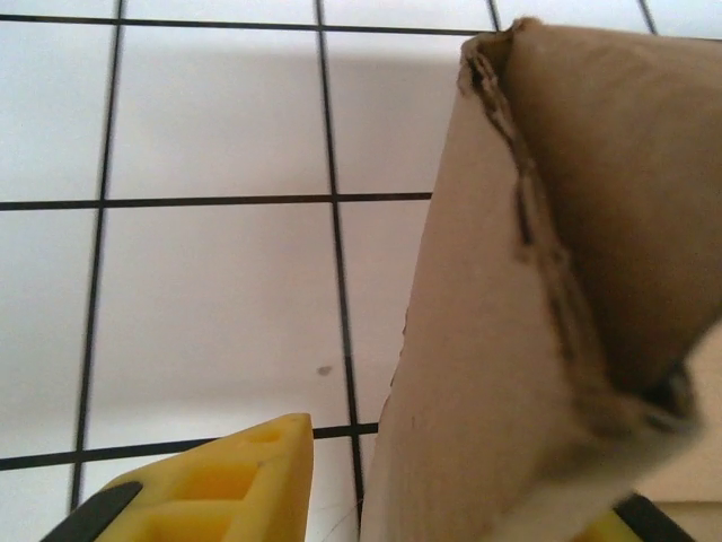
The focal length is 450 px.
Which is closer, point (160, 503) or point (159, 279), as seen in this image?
point (160, 503)

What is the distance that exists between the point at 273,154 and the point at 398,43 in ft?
0.314

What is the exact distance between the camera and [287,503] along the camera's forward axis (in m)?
0.067

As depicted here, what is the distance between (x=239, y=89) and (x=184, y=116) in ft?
0.098

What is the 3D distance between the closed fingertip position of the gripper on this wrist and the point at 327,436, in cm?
8.3

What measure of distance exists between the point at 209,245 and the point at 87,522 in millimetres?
143

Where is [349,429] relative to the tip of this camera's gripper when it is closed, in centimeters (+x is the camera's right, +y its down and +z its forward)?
(-0.5, 2.6, 7.9)

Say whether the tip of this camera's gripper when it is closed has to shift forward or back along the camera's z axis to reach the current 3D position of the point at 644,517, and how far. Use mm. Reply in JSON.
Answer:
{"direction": "back", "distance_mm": 38}

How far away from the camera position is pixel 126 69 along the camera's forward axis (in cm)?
21.1

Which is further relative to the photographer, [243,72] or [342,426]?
[243,72]

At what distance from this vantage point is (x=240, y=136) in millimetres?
207

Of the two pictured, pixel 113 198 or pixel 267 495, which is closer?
pixel 267 495

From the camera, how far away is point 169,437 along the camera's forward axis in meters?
0.164

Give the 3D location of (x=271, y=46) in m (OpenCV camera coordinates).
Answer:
(-0.045, -0.115, 0.226)

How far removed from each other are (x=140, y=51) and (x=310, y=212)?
0.388ft

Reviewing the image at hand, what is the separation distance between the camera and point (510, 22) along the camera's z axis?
0.252 metres

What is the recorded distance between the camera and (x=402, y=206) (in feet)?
0.677

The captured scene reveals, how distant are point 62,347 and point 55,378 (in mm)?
12

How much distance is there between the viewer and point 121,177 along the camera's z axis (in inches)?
7.61

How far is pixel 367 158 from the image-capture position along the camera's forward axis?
0.695ft

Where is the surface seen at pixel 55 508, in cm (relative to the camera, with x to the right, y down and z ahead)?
(-10.4, 8.1, 15.2)

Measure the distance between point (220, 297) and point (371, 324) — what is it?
0.063 meters

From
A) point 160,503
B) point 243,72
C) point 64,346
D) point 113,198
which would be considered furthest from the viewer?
point 243,72

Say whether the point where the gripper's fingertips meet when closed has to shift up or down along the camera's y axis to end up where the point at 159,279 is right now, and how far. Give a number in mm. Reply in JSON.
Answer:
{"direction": "up", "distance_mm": 32}

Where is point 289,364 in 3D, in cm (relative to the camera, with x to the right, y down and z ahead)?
(-2.8, 3.6, 17.8)

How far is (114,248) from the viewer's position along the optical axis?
183 millimetres

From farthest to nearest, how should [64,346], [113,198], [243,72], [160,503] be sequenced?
[243,72]
[113,198]
[64,346]
[160,503]
